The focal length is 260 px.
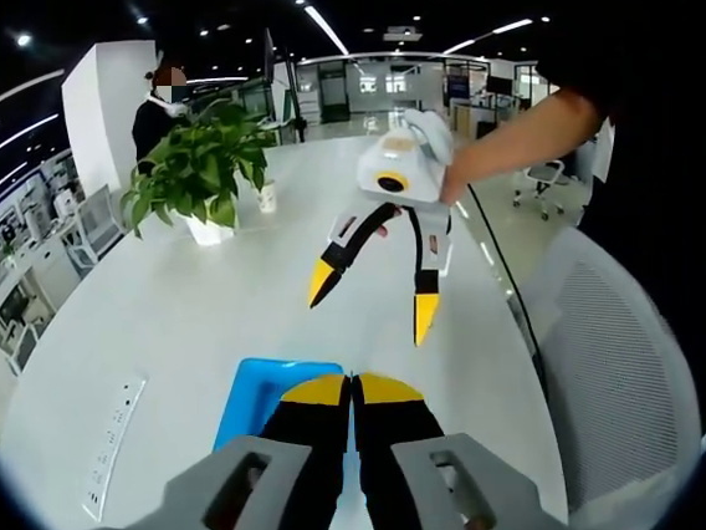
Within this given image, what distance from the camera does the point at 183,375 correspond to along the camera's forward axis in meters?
0.31

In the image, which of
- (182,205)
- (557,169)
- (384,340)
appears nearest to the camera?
(384,340)

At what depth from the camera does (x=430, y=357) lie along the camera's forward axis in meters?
0.32

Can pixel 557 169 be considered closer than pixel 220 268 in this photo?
No

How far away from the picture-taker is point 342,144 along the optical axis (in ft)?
4.50

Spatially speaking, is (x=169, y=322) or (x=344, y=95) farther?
(x=344, y=95)

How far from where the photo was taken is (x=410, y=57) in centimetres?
437.9

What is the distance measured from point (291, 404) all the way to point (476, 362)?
0.30 metres

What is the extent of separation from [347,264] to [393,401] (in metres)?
0.18

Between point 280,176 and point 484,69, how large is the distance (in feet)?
19.88

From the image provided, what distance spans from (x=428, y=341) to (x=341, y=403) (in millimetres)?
279

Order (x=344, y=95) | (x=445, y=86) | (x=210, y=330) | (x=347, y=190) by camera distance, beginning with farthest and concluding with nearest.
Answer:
(x=344, y=95), (x=445, y=86), (x=347, y=190), (x=210, y=330)

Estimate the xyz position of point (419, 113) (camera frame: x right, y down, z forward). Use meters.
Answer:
(0.057, -0.128, 0.192)

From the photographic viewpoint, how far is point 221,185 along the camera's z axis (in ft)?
1.60

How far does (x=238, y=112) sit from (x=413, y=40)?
5.86 metres

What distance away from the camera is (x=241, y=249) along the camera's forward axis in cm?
57.3

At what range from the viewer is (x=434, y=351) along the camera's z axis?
1.060ft

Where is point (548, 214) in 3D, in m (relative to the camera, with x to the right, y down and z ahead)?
(1.971, -0.485, 2.068)

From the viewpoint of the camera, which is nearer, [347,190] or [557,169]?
[347,190]

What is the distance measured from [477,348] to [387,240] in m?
0.30

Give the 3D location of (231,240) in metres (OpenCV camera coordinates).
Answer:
(-0.305, -0.059, 0.610)

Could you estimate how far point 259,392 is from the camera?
0.937 ft

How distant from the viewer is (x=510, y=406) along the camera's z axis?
9.41 inches
